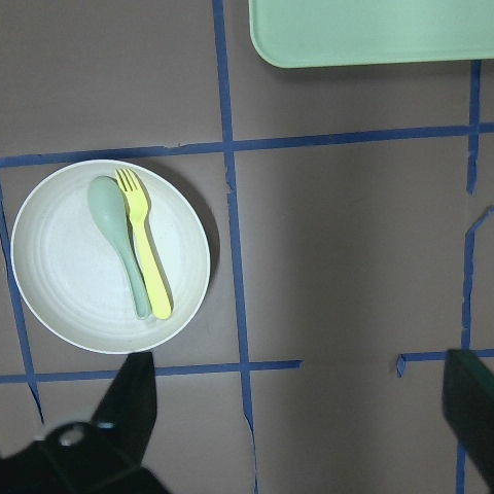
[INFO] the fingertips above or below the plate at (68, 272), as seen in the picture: below
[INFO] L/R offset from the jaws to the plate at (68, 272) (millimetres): left 225
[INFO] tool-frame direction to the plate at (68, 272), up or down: down
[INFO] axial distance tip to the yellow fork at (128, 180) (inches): 12.7
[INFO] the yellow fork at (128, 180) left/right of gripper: left
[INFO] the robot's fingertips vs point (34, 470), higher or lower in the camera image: higher
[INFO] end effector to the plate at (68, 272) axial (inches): 13.3
